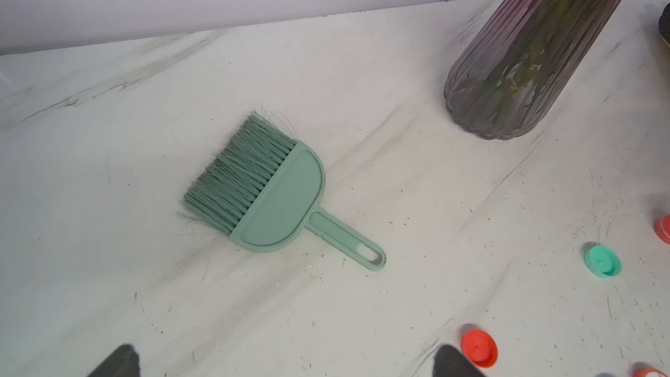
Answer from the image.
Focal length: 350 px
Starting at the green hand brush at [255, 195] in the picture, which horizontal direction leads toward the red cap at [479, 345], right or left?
right
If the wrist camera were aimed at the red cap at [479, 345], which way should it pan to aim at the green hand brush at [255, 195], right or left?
left
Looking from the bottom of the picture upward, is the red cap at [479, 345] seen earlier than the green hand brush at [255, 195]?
yes
